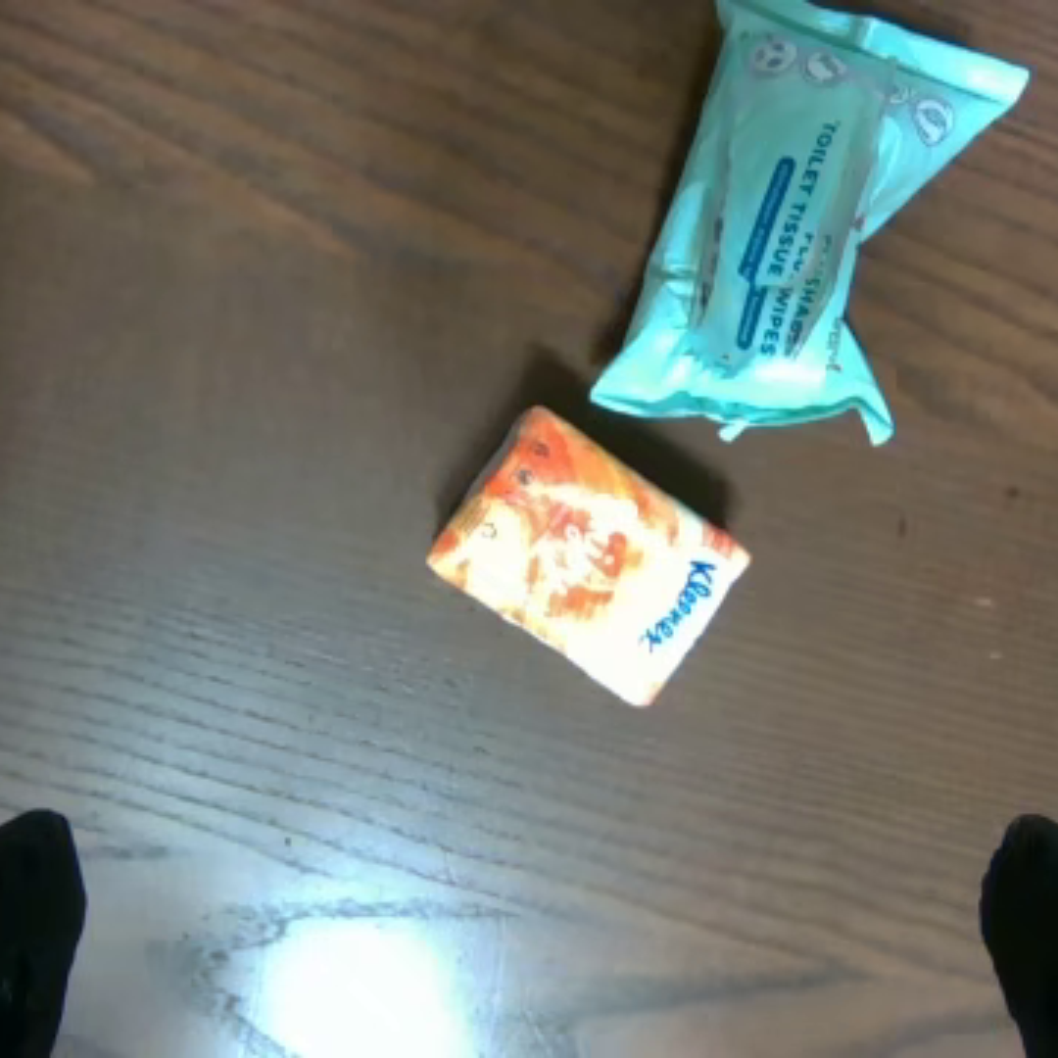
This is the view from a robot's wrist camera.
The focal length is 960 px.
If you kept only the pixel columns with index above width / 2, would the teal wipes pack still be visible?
yes
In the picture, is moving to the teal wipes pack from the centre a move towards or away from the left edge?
away from
